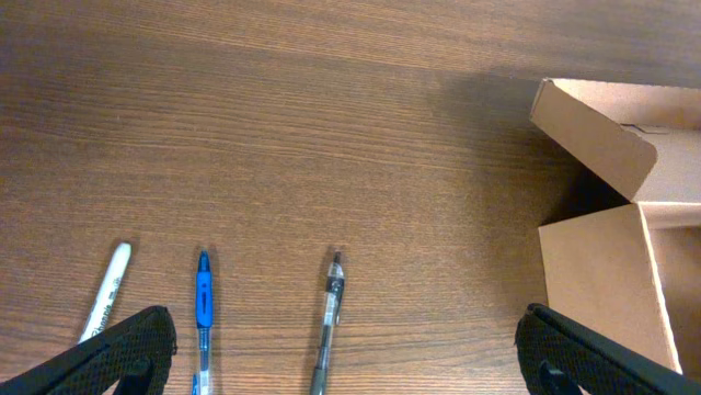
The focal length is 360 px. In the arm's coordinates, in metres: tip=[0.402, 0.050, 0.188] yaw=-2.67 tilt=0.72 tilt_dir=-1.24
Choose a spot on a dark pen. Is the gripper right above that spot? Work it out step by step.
Dark pen: pixel (336, 279)
Going straight down, the gripper lands at: (319, 303)
Offset right in the image ≈ 0.013 m
Offset up in the image ≈ 0.019 m
Image right, in the arm's axes = (cos(yaw), sin(yaw)) = (cos(-2.67), sin(-2.67)) = (-0.891, -0.454)
Image up, in the arm's axes = (-sin(yaw), cos(yaw)) = (0.454, -0.891)
Move = offset right × image right + offset up × image up = 0.013 × (-0.891, -0.454) + 0.019 × (0.454, -0.891) = (-0.003, -0.023) m
New position = tip + move = (0.402, 0.050) + (-0.003, -0.023) = (0.399, 0.027) m
Distance to move = √((-0.003)² + (-0.023)²) = 0.023 m
Lined up (within 0.02 m)? 0.023 ≥ 0.02, so no
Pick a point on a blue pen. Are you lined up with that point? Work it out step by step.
Blue pen: pixel (205, 297)
Going straight down, the gripper lands at: (319, 303)
Offset right in the image ≈ -0.086 m
Offset up in the image ≈ 0.003 m
Image right, in the arm's axes = (cos(yaw), sin(yaw)) = (cos(-2.67), sin(-2.67)) = (-0.891, -0.454)
Image up, in the arm's axes = (-sin(yaw), cos(yaw)) = (0.454, -0.891)
Move = offset right × image right + offset up × image up = -0.086 × (-0.891, -0.454) + 0.003 × (0.454, -0.891) = (0.078, 0.036) m
New position = tip + move = (0.402, 0.050) + (0.078, 0.036) = (0.480, 0.086) m
Distance to move = √(0.078² + 0.036²) = 0.086 m
Lined up (within 0.02 m)? 0.086 ≥ 0.02, so no
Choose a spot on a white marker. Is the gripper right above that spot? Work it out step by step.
White marker: pixel (99, 319)
Going straight down, the gripper lands at: (319, 303)
Offset right in the image ≈ -0.157 m
Offset up in the image ≈ -0.012 m
Image right, in the arm's axes = (cos(yaw), sin(yaw)) = (cos(-2.67), sin(-2.67)) = (-0.891, -0.454)
Image up, in the arm's axes = (-sin(yaw), cos(yaw)) = (0.454, -0.891)
Move = offset right × image right + offset up × image up = -0.157 × (-0.891, -0.454) + (-0.012) × (0.454, -0.891) = (0.134, 0.082) m
New position = tip + move = (0.402, 0.050) + (0.134, 0.082) = (0.536, 0.132) m
Distance to move = √(0.134² + 0.082²) = 0.157 m
Lined up (within 0.02 m)? 0.157 ≥ 0.02, so no
